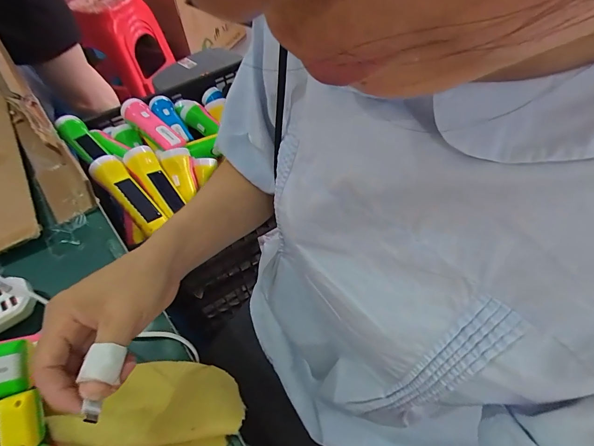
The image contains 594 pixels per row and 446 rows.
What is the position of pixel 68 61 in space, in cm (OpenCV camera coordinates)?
(-67.7, -48.0, 99.1)

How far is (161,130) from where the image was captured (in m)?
0.62

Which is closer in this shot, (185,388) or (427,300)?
(427,300)

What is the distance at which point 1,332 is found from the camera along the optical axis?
0.34 metres

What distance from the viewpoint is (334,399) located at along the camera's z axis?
35.1 centimetres

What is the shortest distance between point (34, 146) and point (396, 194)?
0.59 metres

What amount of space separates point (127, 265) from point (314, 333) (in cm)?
22.7

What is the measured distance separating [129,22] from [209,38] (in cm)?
49.6

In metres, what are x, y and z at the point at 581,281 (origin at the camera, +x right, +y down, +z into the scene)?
(0.116, 0.024, 0.137)

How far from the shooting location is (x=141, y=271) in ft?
0.83

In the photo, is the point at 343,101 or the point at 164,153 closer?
the point at 343,101

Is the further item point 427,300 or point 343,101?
point 427,300

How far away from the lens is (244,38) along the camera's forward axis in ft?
6.98

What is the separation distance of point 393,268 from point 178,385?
0.748ft

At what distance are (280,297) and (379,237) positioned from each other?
0.728 feet

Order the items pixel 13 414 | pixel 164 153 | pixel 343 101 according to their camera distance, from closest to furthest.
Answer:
1. pixel 343 101
2. pixel 13 414
3. pixel 164 153

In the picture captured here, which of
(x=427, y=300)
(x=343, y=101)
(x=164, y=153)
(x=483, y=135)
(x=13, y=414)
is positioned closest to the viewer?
(x=483, y=135)

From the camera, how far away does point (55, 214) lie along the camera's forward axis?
0.43 meters

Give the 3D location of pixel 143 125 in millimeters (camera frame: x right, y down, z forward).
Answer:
(-290, -185, 631)

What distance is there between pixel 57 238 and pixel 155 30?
1.52 meters

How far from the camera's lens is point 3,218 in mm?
544

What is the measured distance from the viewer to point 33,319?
0.36m

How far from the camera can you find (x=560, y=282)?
0.14 m
